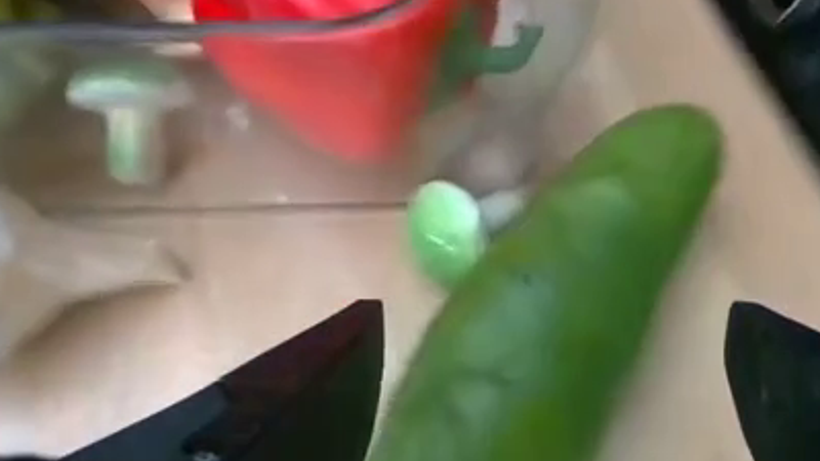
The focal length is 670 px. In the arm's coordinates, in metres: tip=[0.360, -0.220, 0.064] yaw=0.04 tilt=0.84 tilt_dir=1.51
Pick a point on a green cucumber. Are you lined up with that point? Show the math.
Green cucumber: at (519, 371)
Where the gripper would land if lowered straight down: (534, 378)
Offset right in the image ~ -0.003 m
Offset up in the image ~ 0.001 m
Image right, in the arm's axes = (cos(yaw), sin(yaw)) = (cos(0.04), sin(0.04)) = (0.999, 0.040)
Image up, in the arm's axes = (-sin(yaw), cos(yaw)) = (-0.040, 0.999)
Move = offset right * image right + offset up * image up = -0.003 * (0.999, 0.040) + 0.001 * (-0.040, 0.999) = (-0.003, 0.001) m
New position = tip + move = (0.360, -0.220) + (-0.003, 0.001) = (0.357, -0.219) m
Length of the move = sqrt((-0.003)**2 + 0.001**2) = 0.003 m
Lined up (within 0.02 m)? 0.003 < 0.02, so yes
